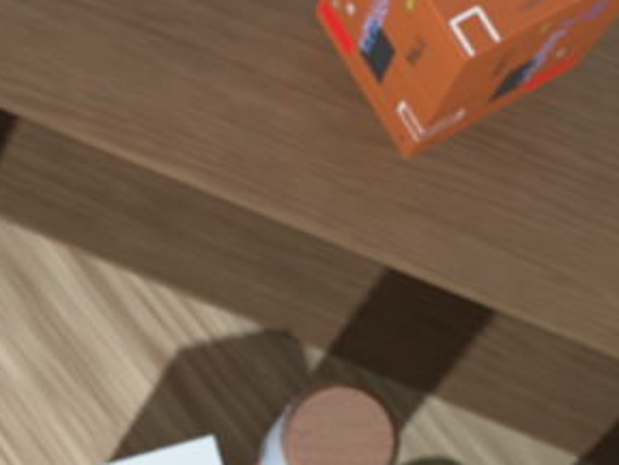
Need the farther of the point at 465,403 and the point at 527,201 from the camera.
[A] the point at 465,403
[B] the point at 527,201
[A] the point at 465,403
Need the farther of the point at 357,457 and the point at 596,373 from the camera.
[A] the point at 596,373
[B] the point at 357,457
[A] the point at 596,373
Need the farther of the point at 493,412 and the point at 7,16 from the camera.
[A] the point at 493,412
[B] the point at 7,16
[A] the point at 493,412
Work out how far the point at 527,201 is from the point at 493,412.
[A] 33 cm
[B] 23 cm
[C] 15 cm
[B] 23 cm
please estimate depth for the point at 46,397
[A] 226 cm
[B] 135 cm
[C] 81 cm
[C] 81 cm
Can you measure the point at 7,16 to the point at 596,373?
[A] 38 cm
[B] 69 cm
[C] 127 cm
[A] 38 cm
